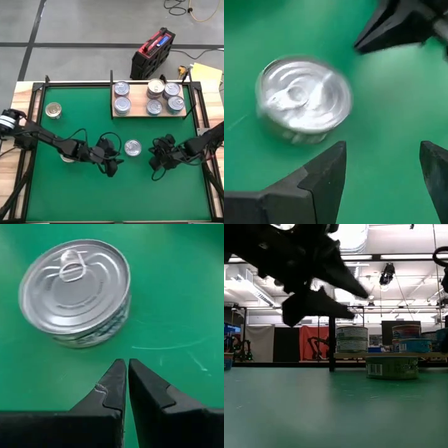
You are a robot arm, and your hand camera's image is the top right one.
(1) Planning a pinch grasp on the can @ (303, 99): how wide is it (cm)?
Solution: approximately 8.3 centimeters
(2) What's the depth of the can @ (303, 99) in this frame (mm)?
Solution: approximately 179 millimeters
